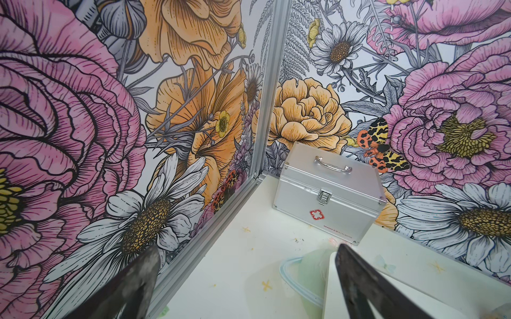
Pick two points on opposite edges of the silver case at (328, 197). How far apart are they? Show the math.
Actual size ≈ 21.3 cm
Opposite edges: (315, 226), (347, 158)
Size in the image = sqrt((347 - 315)^2 + (226 - 158)^2) = 75 px
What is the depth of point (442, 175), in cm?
46.2
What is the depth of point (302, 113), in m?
0.587
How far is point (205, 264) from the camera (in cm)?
41.2
